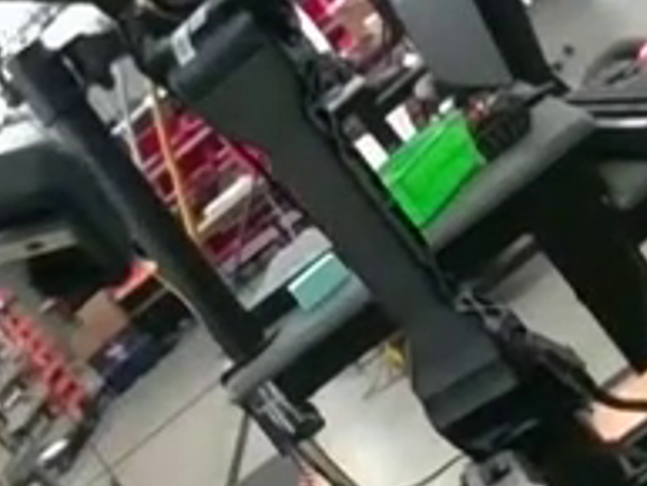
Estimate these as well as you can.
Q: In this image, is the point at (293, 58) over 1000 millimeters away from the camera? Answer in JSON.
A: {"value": false}
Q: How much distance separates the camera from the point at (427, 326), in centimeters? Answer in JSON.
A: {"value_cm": 65.9}
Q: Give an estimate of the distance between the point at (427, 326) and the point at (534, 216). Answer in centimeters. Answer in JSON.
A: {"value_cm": 43.4}
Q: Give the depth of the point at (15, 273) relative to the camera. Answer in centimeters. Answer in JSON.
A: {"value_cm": 35.9}
